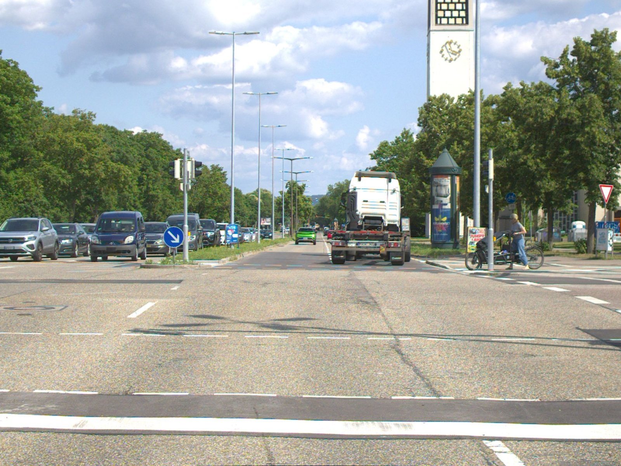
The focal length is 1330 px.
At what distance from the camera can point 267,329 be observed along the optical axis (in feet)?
52.2

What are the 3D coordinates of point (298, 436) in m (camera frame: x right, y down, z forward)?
(-0.08, 1.33, 8.77)

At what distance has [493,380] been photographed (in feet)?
38.7

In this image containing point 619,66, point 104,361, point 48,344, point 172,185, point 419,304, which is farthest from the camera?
point 619,66

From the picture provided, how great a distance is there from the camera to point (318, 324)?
1695cm

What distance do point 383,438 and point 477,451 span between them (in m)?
0.72

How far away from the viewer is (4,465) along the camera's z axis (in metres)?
7.62

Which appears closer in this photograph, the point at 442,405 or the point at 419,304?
the point at 442,405

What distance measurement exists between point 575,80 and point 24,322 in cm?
4628

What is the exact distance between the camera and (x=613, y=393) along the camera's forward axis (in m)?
11.0

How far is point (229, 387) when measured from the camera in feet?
36.0

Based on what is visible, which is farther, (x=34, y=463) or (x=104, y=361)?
(x=104, y=361)

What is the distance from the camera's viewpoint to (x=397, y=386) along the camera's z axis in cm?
1128

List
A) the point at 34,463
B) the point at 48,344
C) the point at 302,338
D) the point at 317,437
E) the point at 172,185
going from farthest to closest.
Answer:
the point at 172,185 → the point at 302,338 → the point at 48,344 → the point at 317,437 → the point at 34,463

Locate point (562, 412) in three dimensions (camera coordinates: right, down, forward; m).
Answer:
(1.90, 1.34, 10.02)

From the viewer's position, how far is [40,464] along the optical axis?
765cm

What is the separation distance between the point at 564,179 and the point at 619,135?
1100cm

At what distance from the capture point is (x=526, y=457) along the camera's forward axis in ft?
26.9

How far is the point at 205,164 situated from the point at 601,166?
947 inches

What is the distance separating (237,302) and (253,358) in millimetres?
6983

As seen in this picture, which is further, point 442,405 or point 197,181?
point 197,181

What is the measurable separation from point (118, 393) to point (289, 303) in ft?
32.0

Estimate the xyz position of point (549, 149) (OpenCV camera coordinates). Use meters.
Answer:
(10.64, -3.70, 59.42)
